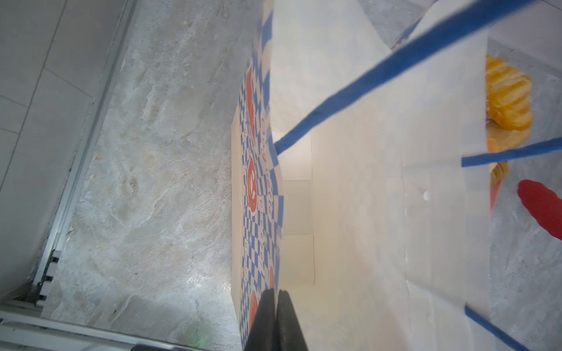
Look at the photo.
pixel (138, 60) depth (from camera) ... 336 millimetres
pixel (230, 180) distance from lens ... 349 millimetres
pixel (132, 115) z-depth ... 332 millimetres
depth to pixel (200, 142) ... 345 millimetres
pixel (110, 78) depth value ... 339 millimetres
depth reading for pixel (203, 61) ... 350 millimetres
